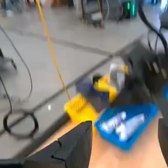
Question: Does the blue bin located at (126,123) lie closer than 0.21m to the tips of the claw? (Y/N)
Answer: N

